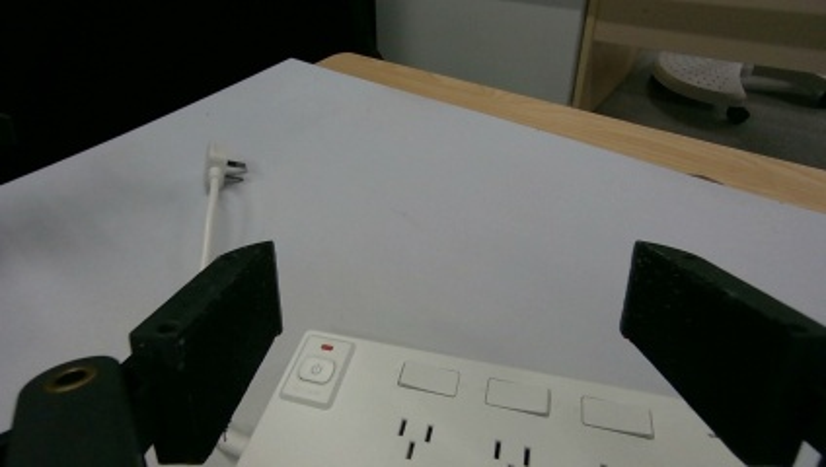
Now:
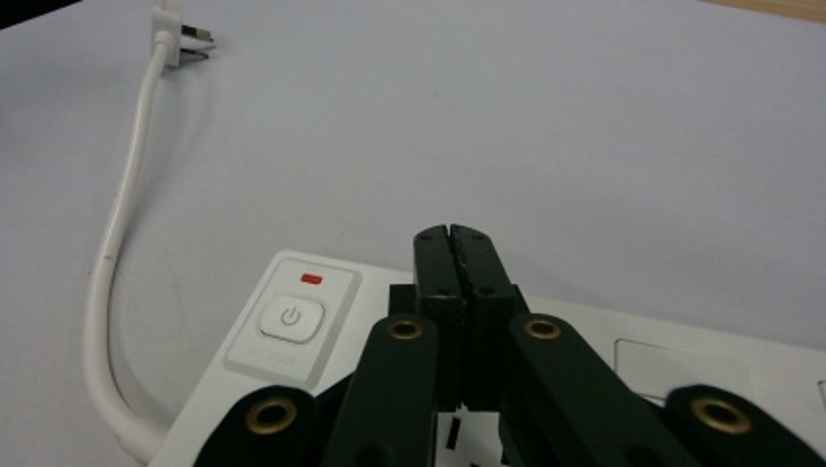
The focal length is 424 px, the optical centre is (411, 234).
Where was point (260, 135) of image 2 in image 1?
[285, 244]
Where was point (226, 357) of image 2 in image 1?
[281, 392]
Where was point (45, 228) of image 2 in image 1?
[143, 313]
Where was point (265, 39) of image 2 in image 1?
[284, 166]
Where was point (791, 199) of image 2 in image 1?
[616, 291]
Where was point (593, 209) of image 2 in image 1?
[499, 298]
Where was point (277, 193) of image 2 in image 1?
[299, 288]
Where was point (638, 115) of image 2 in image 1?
[535, 232]
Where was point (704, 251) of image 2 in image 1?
[560, 325]
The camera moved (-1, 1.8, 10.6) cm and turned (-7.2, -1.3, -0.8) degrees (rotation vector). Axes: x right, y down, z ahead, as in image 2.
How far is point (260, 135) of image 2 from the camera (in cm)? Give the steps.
In image 1: (285, 244)
Lens distortion: small
Corrected for the turn = (285, 244) rotated by (7.2, 1.3, 0.8) degrees = (295, 189)
Parallax in y = 189 - 135 = 54 px
Pixels from centre = 189 - 234 = -45 px
Depth = (focal length · move down - pixels from centre · move ahead) / parallax = (424 · 1.8 - (-45) · 10.6) / 54 = (763.2 - (-477)) / 54 = 1240.2 / 54 = 23.0 cm
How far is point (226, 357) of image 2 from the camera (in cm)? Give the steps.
In image 1: (281, 392)
Lens distortion: small
Corrected for the turn = (281, 392) rotated by (7.2, 1.3, 0.8) degrees = (294, 331)
Parallax in x = 294 - 226 = 68 px
Pixels from centre = 294 - 411 = -117 px
Depth = (focal length · move right - pixels from centre · move ahead) / parallax = (424 · (-1) - (-117) · 10.6) / 68 = (-424 - (-1240.2)) / 68 = 816.2 / 68 = 12.0 cm
